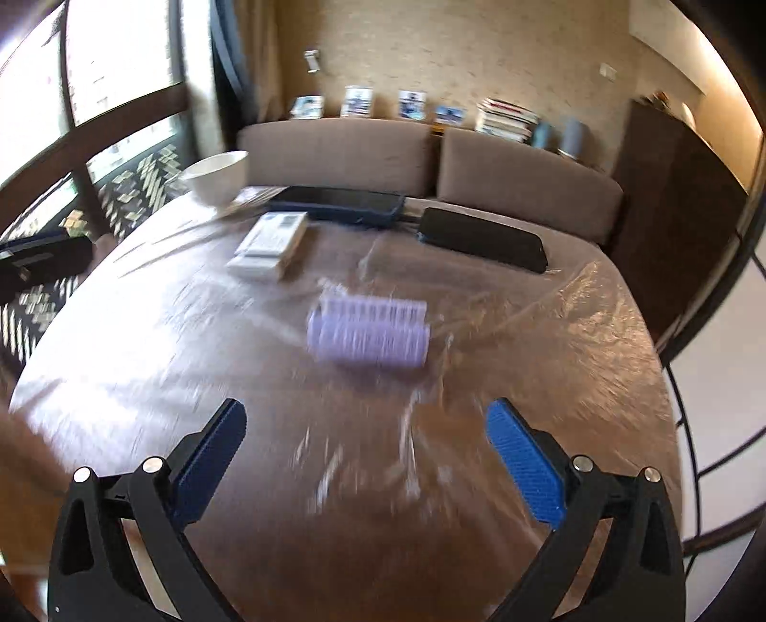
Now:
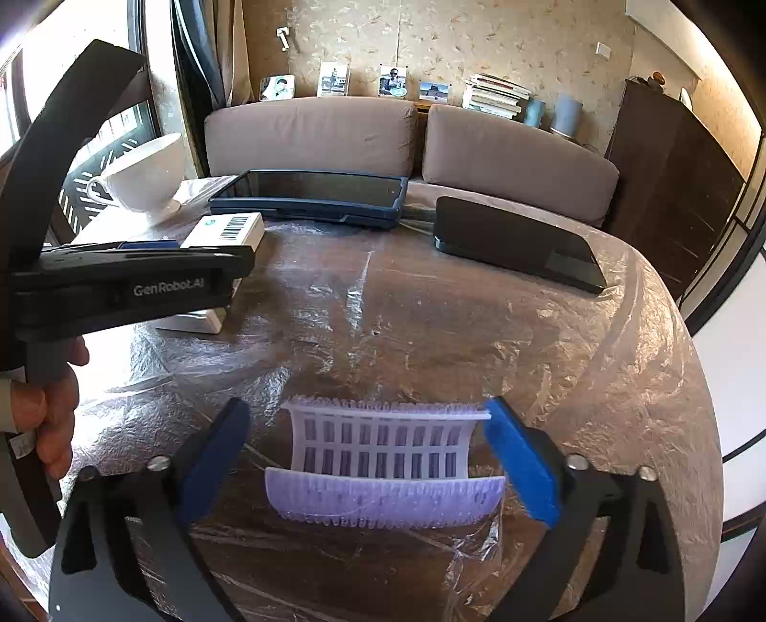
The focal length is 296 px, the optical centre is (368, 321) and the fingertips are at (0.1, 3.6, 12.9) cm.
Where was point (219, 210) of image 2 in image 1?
[273, 209]
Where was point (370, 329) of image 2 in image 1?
[370, 281]
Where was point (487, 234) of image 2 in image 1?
[456, 231]
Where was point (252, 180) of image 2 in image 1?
[296, 190]
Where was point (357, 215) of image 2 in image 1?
[367, 217]
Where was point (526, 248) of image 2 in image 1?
[486, 241]
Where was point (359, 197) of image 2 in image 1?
[368, 206]
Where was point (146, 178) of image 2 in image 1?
[219, 182]
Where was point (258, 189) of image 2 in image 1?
[300, 198]
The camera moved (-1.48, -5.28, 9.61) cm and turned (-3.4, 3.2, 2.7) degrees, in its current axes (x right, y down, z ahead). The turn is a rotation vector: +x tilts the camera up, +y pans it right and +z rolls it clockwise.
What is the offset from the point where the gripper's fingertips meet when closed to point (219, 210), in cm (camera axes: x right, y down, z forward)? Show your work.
Match in image 1: (273, 209)
Lens distortion: too large to triangulate
Depth ≈ 20.6 cm
Right of the camera ≈ -12.1 cm
Down from the camera ≈ -9.1 cm
Offset = (right, down, depth) - fingertips = (-12.1, -9.1, 20.6) - (0.1, 3.6, 12.9) = (-12.2, -12.7, 7.7) cm
Between the fingers? no
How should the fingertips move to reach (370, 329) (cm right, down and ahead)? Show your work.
Match in image 1: (370, 281)
Lens distortion: small
With the camera's turn undone = (370, 281) rotated by (3.4, -3.2, -2.7) degrees = (351, 263)
Parallax in y = 263 - 329 = -66 px
Pixels from centre = 263 - 321 = -58 px
Depth = (focal length × move down - pixels from centre × move ahead) / parallax = (296 × (-5.28) - (-58) × 9.61) / (-66) = (-1562.88 - (-557.38)) / (-66) = -1005.5 / (-66) = 15.2 cm
Right of the camera = (x - centre x) × depth / focal length = (370 - 368) × 15.2 / 296 = 0.1 cm
Down from the camera = (y - centre y) × depth / focal length = (329 - 321) × 15.2 / 296 = 0.4 cm
Offset = (right, down, depth) - fingertips = (0.1, 0.4, 15.2) - (0.1, 3.6, 12.9) = (0.0, -3.2, 2.3) cm
Between the fingers? no
